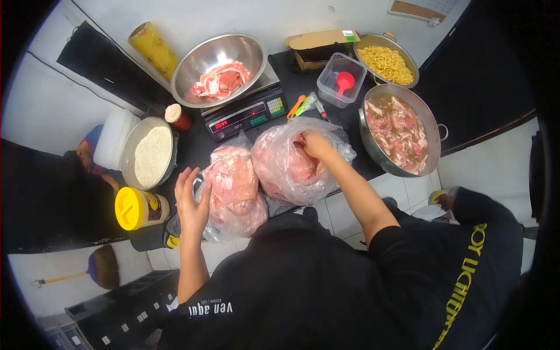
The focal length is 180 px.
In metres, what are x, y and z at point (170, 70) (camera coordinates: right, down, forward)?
(-0.427, -0.453, 0.569)

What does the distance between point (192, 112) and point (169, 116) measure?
0.453 feet

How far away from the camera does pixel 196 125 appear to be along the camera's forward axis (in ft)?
2.486

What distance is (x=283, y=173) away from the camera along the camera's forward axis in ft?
1.441

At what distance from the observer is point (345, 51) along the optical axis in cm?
66.2

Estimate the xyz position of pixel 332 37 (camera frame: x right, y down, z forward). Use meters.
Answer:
(0.257, -0.585, 0.546)

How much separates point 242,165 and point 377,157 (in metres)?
0.506

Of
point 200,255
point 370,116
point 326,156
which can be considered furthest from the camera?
point 370,116

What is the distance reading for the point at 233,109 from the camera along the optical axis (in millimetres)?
657

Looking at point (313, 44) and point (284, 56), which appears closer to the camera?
point (313, 44)

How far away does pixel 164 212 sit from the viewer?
26.21 inches

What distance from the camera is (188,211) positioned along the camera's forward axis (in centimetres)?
31.2

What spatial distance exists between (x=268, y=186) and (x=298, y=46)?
1.848 feet

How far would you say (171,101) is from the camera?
646mm

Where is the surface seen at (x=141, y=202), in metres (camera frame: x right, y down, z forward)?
(-0.465, 0.091, 0.513)

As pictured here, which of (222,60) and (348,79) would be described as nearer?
(222,60)

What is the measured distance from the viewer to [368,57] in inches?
26.02

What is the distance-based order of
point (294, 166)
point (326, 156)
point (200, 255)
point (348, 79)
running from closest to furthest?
point (200, 255) < point (326, 156) < point (294, 166) < point (348, 79)

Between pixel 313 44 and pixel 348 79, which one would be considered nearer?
pixel 313 44

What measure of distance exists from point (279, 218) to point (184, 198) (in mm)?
316

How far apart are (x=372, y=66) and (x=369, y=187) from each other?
0.698 meters

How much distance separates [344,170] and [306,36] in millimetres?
583

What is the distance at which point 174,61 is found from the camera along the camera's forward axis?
55.5 cm
